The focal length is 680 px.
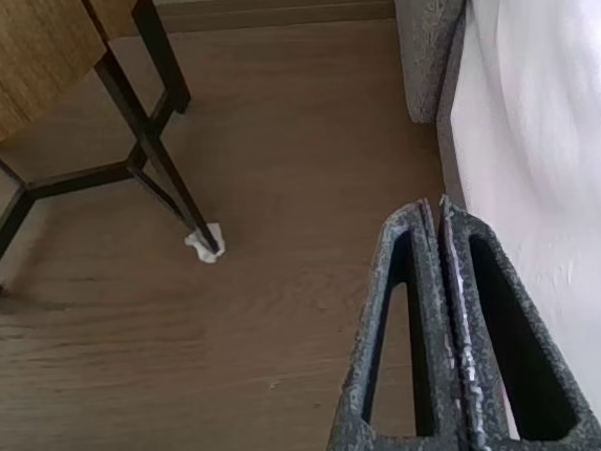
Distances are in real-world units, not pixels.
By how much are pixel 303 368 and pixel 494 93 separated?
45.2 cm

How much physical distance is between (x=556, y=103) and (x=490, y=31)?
0.151 meters

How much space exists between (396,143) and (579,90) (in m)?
0.606

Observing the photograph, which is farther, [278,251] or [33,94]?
[278,251]

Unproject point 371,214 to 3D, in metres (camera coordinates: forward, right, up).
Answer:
(0.865, 0.093, 0.014)

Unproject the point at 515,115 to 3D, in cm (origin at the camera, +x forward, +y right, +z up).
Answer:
(38.3, 12.5, 6.3)

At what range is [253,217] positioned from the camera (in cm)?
87.5

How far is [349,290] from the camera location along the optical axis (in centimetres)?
82.6

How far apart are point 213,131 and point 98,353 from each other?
32.3 cm

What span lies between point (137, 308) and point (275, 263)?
17.4cm

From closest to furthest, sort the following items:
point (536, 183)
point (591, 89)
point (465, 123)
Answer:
point (591, 89) < point (536, 183) < point (465, 123)

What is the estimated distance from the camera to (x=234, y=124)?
0.932 meters

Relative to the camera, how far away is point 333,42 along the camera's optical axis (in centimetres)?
97.7

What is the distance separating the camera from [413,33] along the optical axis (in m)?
0.676

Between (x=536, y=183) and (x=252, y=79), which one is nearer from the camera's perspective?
(x=536, y=183)

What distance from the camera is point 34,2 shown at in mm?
387

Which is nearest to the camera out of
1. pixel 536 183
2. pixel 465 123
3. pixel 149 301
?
pixel 536 183

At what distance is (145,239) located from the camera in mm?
875

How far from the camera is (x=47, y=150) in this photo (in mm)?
927

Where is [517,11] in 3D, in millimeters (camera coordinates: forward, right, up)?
(384, 126, 124)

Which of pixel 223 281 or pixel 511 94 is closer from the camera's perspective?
pixel 511 94

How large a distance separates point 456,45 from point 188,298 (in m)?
0.443

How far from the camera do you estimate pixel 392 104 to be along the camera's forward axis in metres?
0.927
